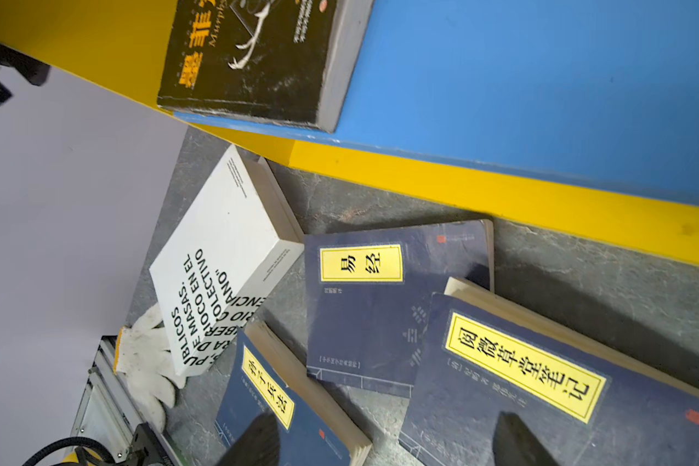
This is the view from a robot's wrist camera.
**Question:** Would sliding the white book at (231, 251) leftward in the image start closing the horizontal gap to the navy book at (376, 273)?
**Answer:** no

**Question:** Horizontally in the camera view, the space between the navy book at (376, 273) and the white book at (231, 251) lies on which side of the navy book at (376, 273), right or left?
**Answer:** left

